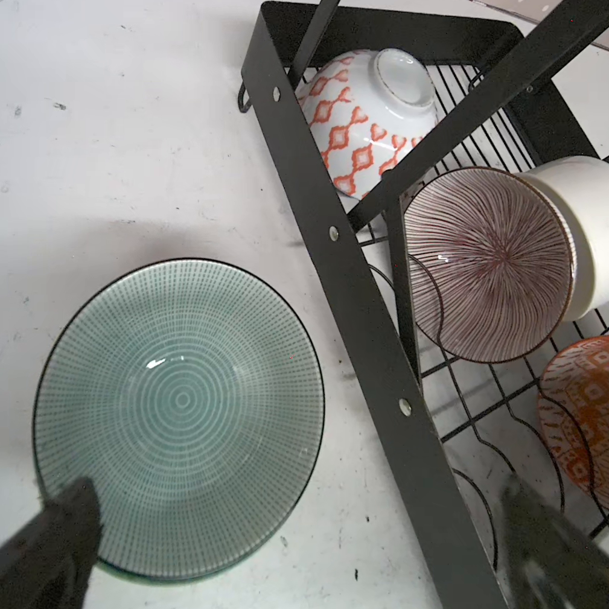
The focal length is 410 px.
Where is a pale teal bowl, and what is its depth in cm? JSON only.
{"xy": [181, 402], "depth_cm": 20.0}
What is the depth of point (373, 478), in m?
0.248
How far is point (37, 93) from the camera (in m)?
0.262
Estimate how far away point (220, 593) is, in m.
0.199
